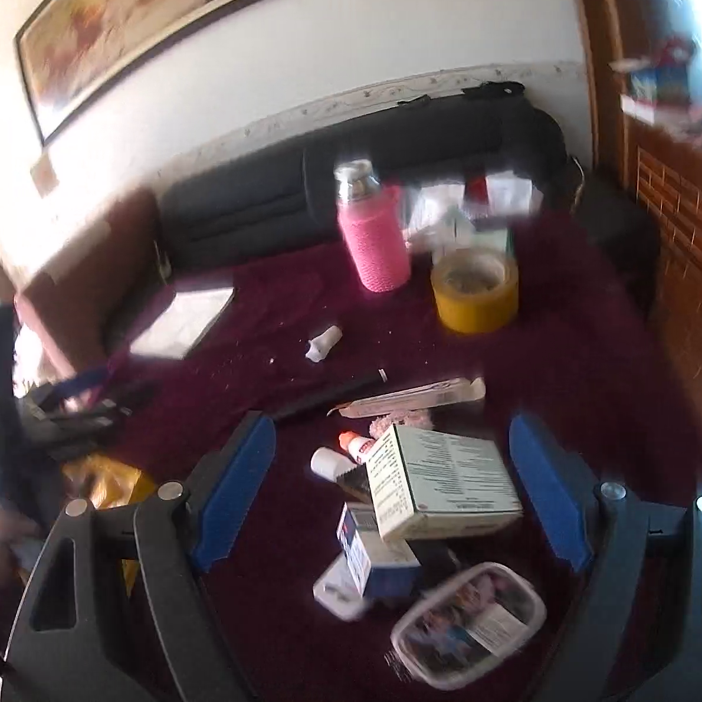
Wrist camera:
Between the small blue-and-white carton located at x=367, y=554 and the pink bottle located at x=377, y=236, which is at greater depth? the pink bottle
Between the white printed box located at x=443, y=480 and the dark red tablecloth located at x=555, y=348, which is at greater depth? the dark red tablecloth
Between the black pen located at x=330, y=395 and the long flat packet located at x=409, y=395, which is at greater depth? the black pen
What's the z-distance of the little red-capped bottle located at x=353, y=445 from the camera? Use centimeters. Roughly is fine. 31 centimeters
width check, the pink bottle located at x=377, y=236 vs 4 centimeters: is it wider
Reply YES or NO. YES
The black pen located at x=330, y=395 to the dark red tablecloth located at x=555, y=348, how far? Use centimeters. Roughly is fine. 25 centimeters
